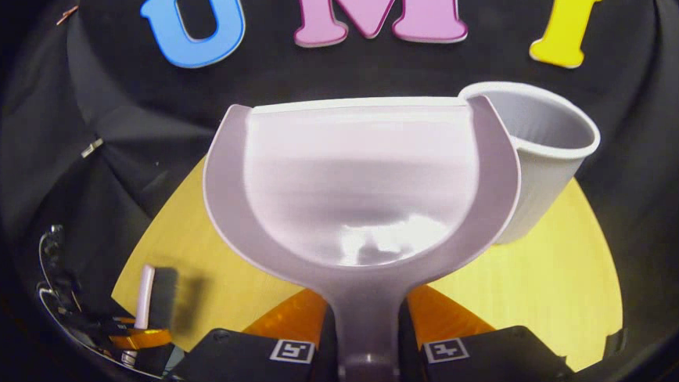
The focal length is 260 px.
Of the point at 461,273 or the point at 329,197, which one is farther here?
the point at 461,273

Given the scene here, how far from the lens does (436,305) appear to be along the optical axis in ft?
0.333

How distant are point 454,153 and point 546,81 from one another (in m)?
0.296

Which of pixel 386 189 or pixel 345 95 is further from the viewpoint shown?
pixel 345 95

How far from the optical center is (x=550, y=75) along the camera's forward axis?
0.237 metres

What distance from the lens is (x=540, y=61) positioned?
22.7cm

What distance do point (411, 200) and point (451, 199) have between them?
2.6 cm

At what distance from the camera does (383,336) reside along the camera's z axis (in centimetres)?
8.9

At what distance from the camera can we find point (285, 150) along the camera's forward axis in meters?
0.182

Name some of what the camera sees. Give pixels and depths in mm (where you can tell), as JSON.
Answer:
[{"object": "garbage bin", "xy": [541, 154]}, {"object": "dustpan", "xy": [365, 185], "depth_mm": 165}]

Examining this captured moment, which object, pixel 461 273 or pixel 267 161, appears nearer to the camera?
pixel 267 161

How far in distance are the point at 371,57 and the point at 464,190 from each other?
0.275 m

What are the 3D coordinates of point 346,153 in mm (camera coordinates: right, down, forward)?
(5, -29, 173)

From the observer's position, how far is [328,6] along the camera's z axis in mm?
251

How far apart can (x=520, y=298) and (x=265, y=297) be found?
371 millimetres

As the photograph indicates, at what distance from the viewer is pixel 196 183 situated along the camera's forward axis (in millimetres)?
598

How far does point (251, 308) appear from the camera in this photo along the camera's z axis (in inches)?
12.93

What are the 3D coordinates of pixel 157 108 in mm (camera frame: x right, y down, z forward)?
(-473, -217, 477)
